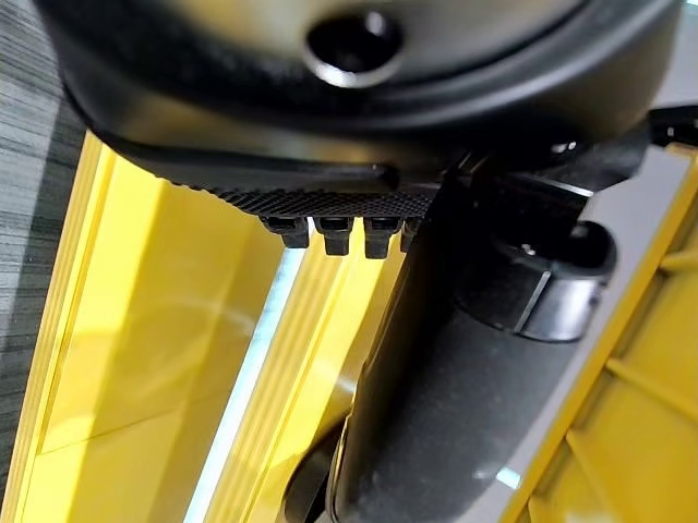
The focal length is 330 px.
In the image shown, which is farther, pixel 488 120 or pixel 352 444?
pixel 352 444

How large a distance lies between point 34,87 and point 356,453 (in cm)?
74.7

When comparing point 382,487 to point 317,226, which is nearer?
point 382,487

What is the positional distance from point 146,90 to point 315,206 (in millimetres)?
50

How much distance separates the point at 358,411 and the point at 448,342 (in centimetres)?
3.2

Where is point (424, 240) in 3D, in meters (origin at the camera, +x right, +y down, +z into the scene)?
(0.012, -0.007, 0.063)

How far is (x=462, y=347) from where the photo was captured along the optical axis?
0.201ft

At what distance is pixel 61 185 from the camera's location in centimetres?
59.2

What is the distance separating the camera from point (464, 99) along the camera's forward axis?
47 millimetres

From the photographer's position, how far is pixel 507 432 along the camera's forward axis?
67mm

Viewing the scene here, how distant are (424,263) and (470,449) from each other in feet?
0.133

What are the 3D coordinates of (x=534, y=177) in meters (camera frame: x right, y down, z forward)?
(0.028, -0.017, 0.055)

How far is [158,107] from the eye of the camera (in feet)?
0.167

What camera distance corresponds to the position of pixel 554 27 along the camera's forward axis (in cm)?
3.9

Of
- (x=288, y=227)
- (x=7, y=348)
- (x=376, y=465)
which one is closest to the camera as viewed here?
(x=376, y=465)

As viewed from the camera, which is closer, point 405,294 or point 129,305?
point 405,294

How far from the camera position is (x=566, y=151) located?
5.1 centimetres

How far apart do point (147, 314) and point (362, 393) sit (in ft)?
2.229

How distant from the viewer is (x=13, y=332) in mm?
620

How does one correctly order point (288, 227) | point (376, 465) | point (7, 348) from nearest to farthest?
point (376, 465) → point (288, 227) → point (7, 348)

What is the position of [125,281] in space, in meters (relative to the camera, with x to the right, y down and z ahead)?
(-0.404, 0.006, 0.559)

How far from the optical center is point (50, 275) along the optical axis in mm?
635

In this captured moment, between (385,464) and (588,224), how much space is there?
65 millimetres
